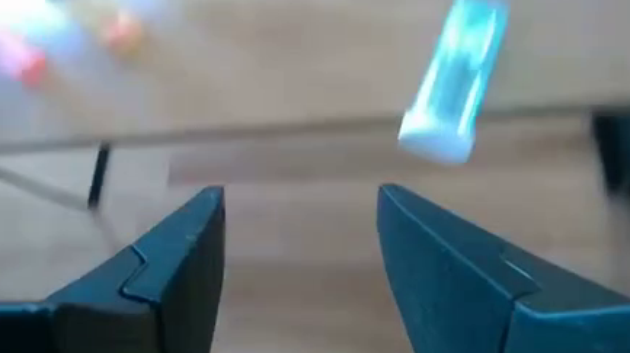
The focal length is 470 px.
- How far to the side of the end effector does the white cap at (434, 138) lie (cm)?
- Right by 5.3 cm
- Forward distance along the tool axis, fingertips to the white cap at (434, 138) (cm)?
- ~6.8 cm
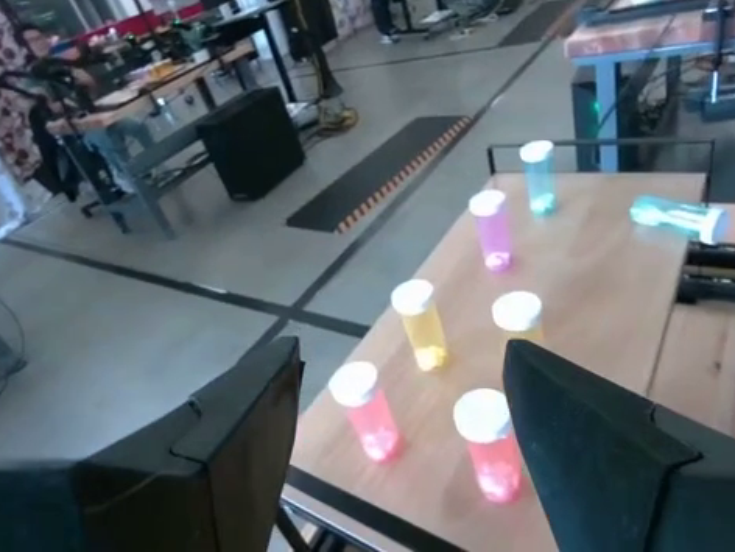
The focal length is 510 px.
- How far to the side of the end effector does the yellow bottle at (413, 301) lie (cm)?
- Right by 1.9 cm
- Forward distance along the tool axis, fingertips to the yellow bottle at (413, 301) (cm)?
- ~19.5 cm
